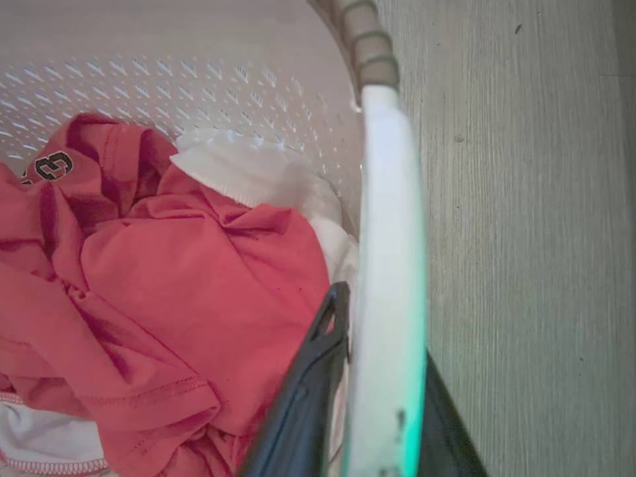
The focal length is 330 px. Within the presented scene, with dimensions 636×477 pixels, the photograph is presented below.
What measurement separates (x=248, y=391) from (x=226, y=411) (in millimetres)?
15

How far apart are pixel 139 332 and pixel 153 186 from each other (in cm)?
9.2

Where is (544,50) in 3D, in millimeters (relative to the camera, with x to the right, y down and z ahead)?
(171, -144, 224)

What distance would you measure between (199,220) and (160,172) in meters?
0.046

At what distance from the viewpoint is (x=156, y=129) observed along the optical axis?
22.1 centimetres

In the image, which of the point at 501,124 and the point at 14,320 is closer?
the point at 14,320

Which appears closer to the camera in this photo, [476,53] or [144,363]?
[144,363]

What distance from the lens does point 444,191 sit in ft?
0.744

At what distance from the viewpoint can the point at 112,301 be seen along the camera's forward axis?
192 mm

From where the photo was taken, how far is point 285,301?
18.4 centimetres

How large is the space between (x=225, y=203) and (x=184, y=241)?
0.108 feet

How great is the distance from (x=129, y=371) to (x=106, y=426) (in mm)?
25

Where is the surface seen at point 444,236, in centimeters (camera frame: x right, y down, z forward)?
(9.0, -0.2, 22.6)

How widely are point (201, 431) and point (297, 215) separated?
0.126 m

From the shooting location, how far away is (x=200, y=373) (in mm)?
183

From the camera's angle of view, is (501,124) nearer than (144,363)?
No

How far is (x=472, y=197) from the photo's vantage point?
22.3 centimetres

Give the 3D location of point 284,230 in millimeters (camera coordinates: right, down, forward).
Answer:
(-20, -5, 203)

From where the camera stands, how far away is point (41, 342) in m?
0.177

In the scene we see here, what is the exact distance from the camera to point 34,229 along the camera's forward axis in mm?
200

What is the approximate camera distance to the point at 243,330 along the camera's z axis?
0.183 m
